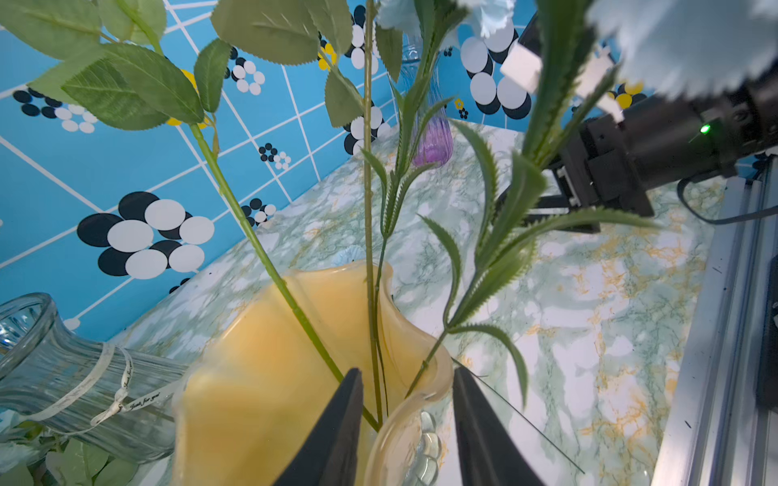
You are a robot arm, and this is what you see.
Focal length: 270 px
**Question:** Depth estimate for the yellow vase seen at (255, 397), please. A rough figure will do.
**Answer:** Estimated at 17 centimeters.

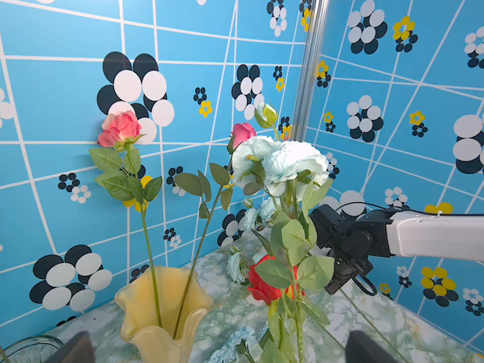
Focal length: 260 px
**Question:** Depth estimate for the green stem seen at (143, 205), please. A rough figure will do.
**Answer:** Estimated at 49 centimeters.

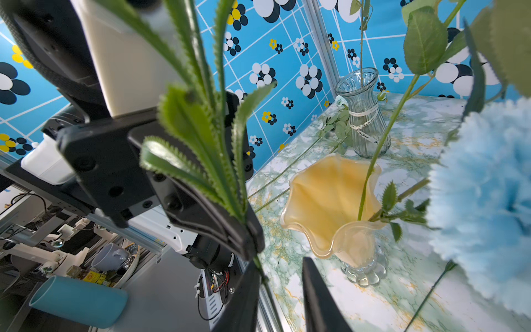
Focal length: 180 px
**Question:** Depth estimate for the yellow vase seen at (338, 240), please. A rough figure will do.
**Answer:** Estimated at 21 centimeters.

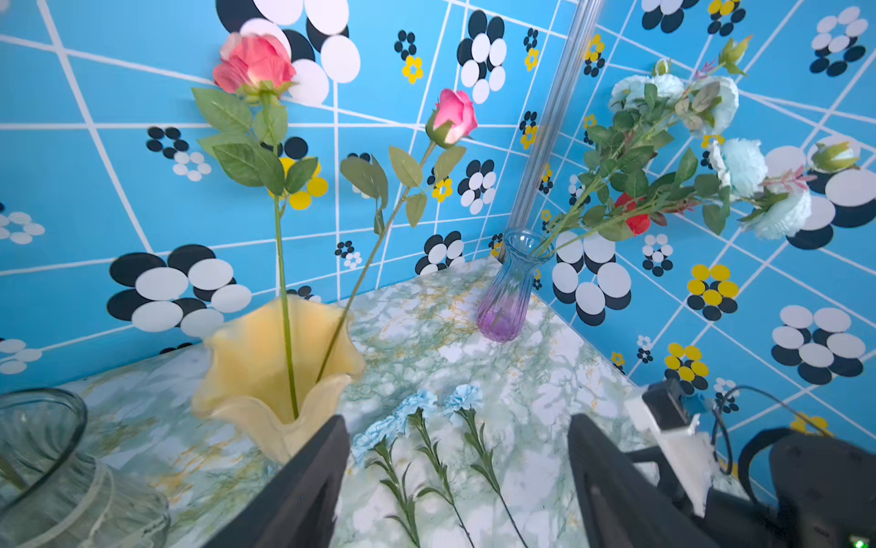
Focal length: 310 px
**Question:** Depth estimate for the yellow vase seen at (257, 409), please. A rough figure will do.
**Answer:** Estimated at 26 centimeters.

